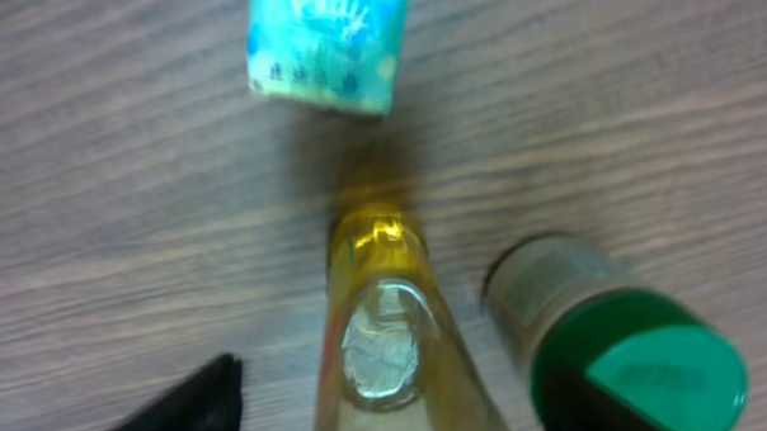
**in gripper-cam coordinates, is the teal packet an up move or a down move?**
up

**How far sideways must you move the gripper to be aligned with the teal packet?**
2.8 centimetres left

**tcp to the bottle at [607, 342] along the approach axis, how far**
roughly 2.8 centimetres

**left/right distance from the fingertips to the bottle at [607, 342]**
6.3 centimetres right

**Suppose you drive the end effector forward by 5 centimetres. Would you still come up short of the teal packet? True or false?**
true

